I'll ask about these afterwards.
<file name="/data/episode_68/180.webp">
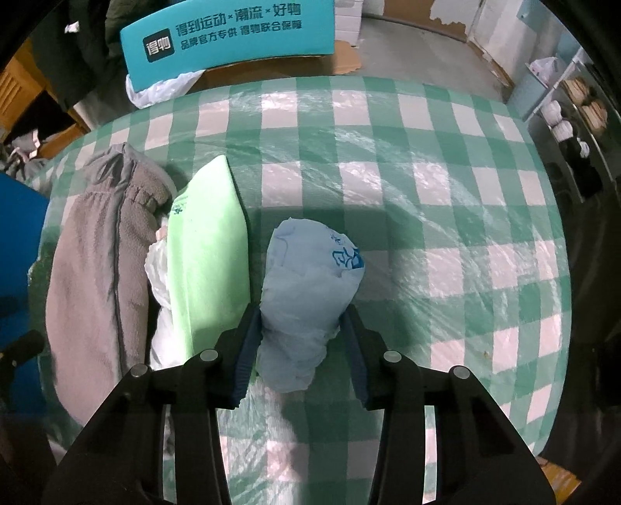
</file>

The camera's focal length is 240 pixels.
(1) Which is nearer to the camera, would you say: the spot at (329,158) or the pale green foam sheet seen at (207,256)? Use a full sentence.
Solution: Depth-wise, of the spot at (329,158) and the pale green foam sheet seen at (207,256), the nearer is the pale green foam sheet seen at (207,256).
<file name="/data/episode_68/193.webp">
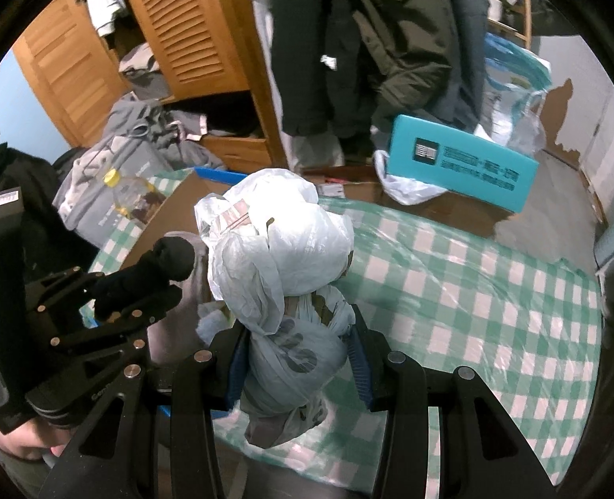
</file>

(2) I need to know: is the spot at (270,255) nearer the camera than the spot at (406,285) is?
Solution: yes
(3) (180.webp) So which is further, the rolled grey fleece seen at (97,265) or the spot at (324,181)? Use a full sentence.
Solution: Between the rolled grey fleece seen at (97,265) and the spot at (324,181), the object deeper in the scene is the spot at (324,181).
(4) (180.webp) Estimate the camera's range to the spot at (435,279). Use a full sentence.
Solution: The spot at (435,279) has a depth from the camera of 15.0 centimeters.
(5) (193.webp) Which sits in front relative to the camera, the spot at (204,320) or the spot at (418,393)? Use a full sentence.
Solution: The spot at (204,320) and the spot at (418,393) differ in depth, and the closer of them is the spot at (418,393).
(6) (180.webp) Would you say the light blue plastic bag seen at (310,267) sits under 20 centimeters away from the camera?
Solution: yes
